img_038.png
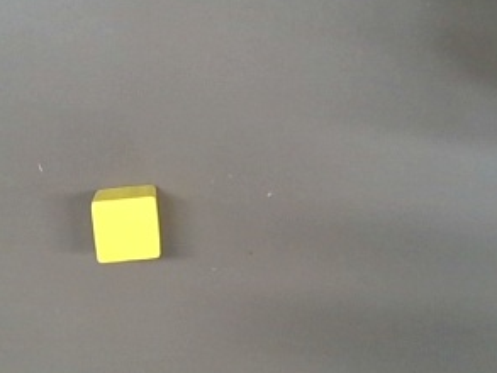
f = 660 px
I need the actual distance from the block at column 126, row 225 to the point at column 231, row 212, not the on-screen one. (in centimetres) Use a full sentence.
The block at column 126, row 225 and the point at column 231, row 212 sit about 9.8 centimetres from each other.
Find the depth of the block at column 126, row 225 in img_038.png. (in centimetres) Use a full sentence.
The block at column 126, row 225 in img_038.png is at a depth of 49.8 centimetres.
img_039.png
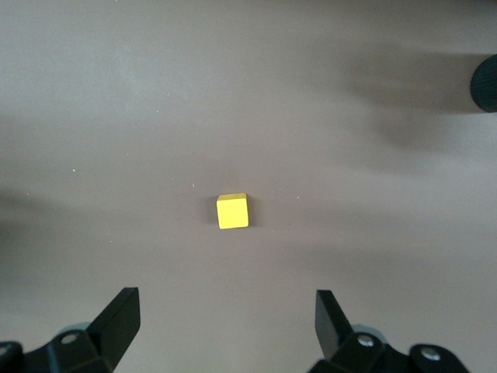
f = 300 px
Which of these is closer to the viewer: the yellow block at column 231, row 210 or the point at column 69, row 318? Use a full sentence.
In the comparison between the yellow block at column 231, row 210 and the point at column 69, row 318, the closer to the camera is the yellow block at column 231, row 210.
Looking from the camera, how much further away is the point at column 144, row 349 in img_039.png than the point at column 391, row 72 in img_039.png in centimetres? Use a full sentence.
The distance from the camera to the point at column 144, row 349 in img_039.png exceeds that to the point at column 391, row 72 in img_039.png by 11.8 centimetres.
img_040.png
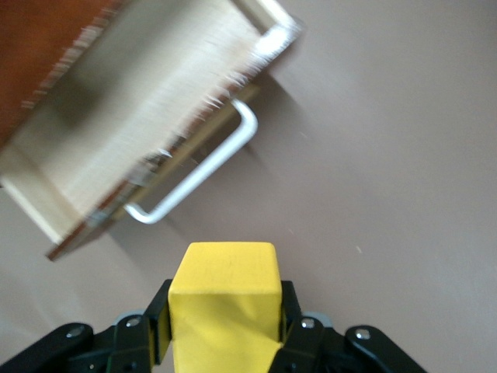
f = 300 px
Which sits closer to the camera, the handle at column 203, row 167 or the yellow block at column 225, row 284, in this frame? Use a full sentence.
The handle at column 203, row 167 and the yellow block at column 225, row 284 differ in depth, and the closer of them is the yellow block.
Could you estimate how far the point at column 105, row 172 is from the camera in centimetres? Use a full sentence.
The z-distance from the camera to the point at column 105, row 172 is 34.4 centimetres.
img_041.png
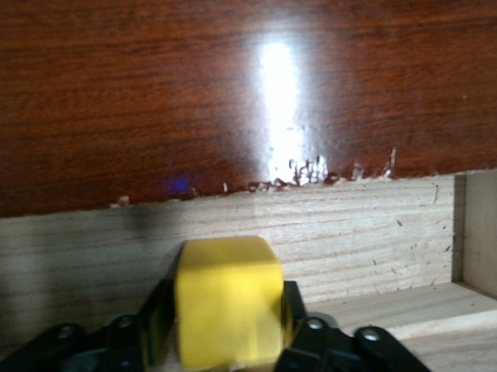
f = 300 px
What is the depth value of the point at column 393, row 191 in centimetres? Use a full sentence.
The range from the camera to the point at column 393, row 191 is 20.0 centimetres.
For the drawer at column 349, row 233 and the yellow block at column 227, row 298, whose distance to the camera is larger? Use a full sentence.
As for the drawer at column 349, row 233 and the yellow block at column 227, row 298, the farther away is the drawer.
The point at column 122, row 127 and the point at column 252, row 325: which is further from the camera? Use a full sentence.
Between the point at column 122, row 127 and the point at column 252, row 325, the one lying at greater depth is the point at column 252, row 325.
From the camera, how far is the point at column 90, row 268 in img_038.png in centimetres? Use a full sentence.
Seen from the camera, the point at column 90, row 268 in img_038.png lies at a depth of 55.4 centimetres.
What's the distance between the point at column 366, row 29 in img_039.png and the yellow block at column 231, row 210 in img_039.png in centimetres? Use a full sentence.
From the point at column 366, row 29 in img_039.png to the yellow block at column 231, row 210 in img_039.png it is 37.4 centimetres.
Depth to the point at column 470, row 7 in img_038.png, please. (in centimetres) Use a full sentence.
The point at column 470, row 7 in img_038.png appears at a camera distance of 54.0 centimetres.
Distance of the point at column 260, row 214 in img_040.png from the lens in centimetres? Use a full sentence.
The range from the camera to the point at column 260, row 214 in img_040.png is 45.8 centimetres.
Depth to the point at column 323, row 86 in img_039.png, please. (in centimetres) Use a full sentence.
The estimated depth of the point at column 323, row 86 in img_039.png from the camera is 51.0 centimetres.
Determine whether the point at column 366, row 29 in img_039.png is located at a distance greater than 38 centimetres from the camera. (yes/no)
Yes
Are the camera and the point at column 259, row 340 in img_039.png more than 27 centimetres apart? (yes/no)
Yes
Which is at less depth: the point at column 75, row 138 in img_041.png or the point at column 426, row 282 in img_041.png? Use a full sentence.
Of the point at column 75, row 138 in img_041.png and the point at column 426, row 282 in img_041.png, the shallower in depth is the point at column 75, row 138 in img_041.png.
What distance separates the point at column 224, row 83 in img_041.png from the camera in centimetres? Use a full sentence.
The depth of the point at column 224, row 83 in img_041.png is 9.3 centimetres.
